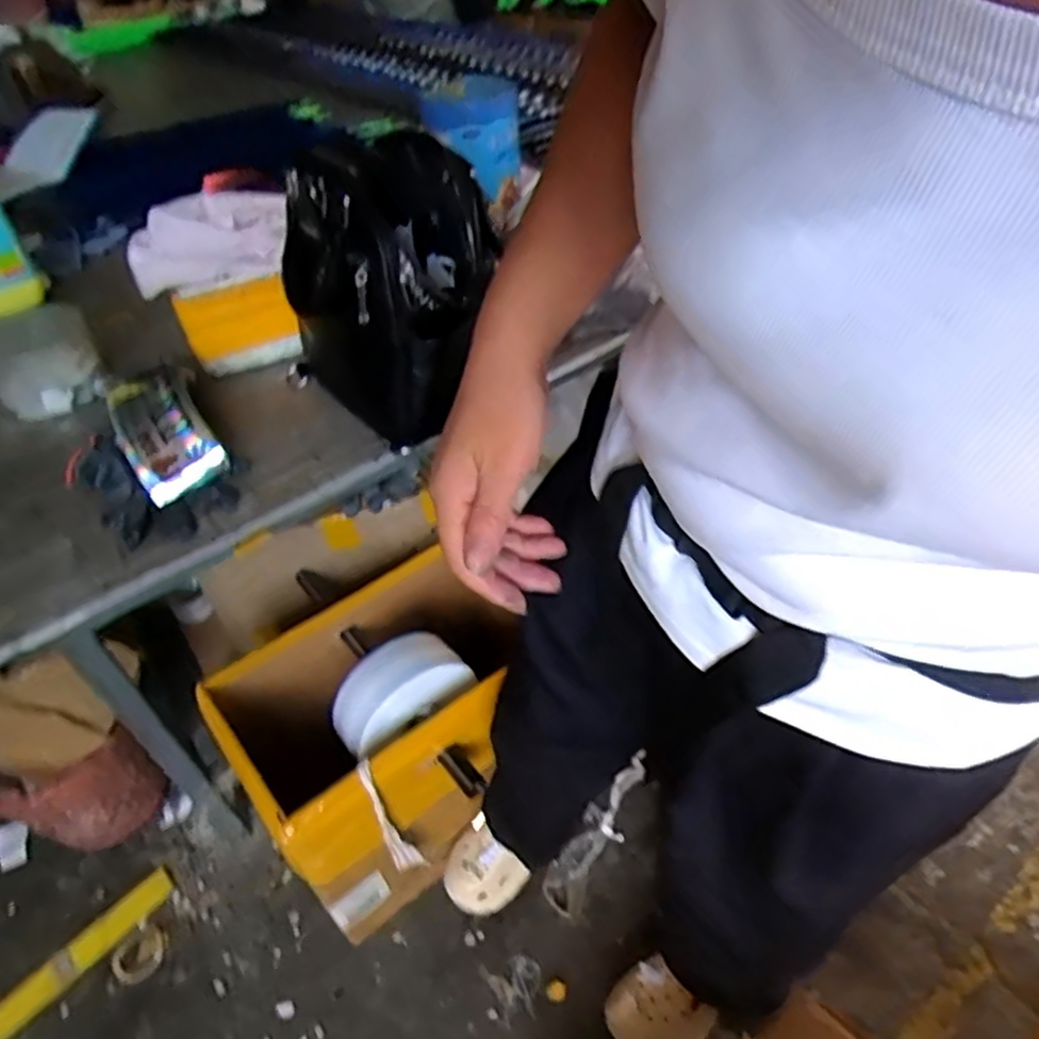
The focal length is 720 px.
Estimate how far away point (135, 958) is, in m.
1.08
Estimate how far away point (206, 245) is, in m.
0.72
